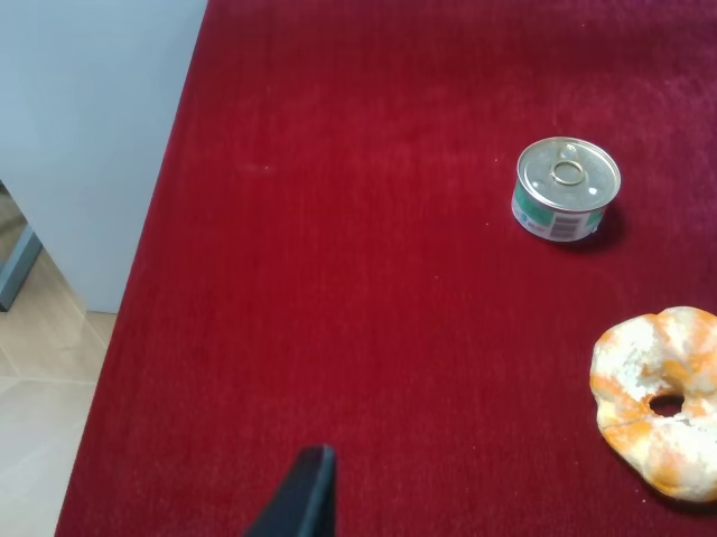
Q: how wide would u say the can is
I need it in cm. A rough figure will do. Tell me briefly.
A: I'd put it at 6 cm.
Q: Give me the range from the camera to the can. I need it in cm. A rough figure will do. Tell me briefly.
A: It's about 43 cm away.
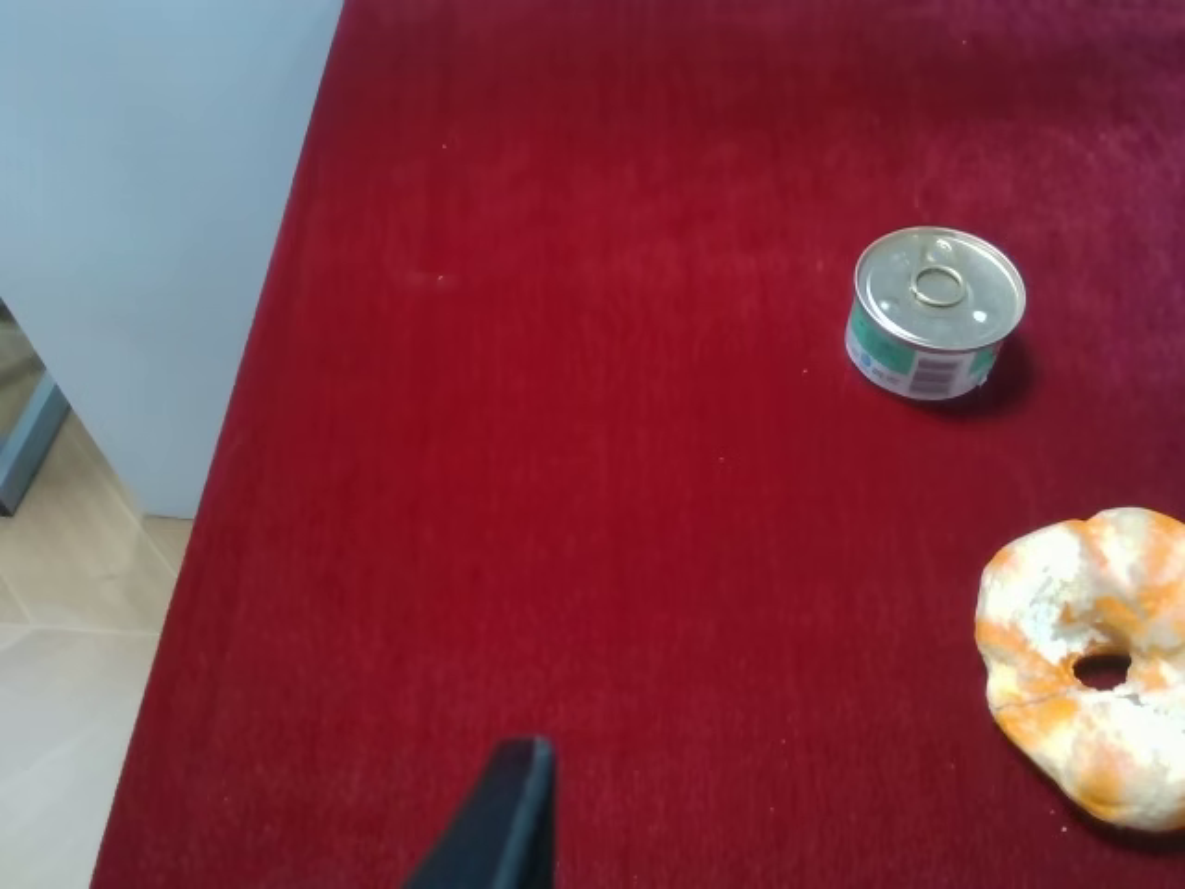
Q: Give me the range from the camera to the can. I need it in cm. A rough figure will do. Tell me briefly.
A: It's about 43 cm away.
